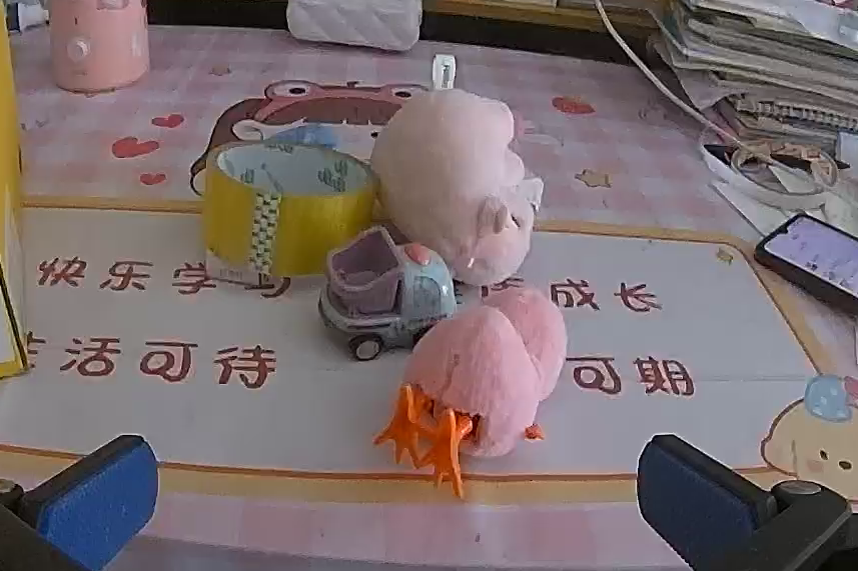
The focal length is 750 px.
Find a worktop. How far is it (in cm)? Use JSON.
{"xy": [621, 159], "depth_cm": 54.3}
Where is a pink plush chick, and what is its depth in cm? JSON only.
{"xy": [485, 386], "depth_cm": 26.1}
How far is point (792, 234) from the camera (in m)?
0.448
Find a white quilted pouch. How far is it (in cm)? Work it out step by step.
Location: (355, 7)
Edge pixels: (287, 0), (421, 16)
Size in the image = √((421 − 287)² + (16 − 0)²) = 135 px
Real size ≈ 12.5 cm
Depth = focal length × real size ÷ size in the image = 750 × 12.5 ÷ 135 = 69.4 cm
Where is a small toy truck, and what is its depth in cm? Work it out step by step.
Location: (384, 294)
Edge pixels: (333, 329), (430, 252)
Size in the image = √((430 − 333)² + (329 − 252)²) = 124 px
Real size ≈ 5.5 cm
Depth = focal length × real size ÷ size in the image = 750 × 5.5 ÷ 124 = 33.3 cm
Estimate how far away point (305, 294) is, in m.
0.374
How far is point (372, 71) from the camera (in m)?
0.640
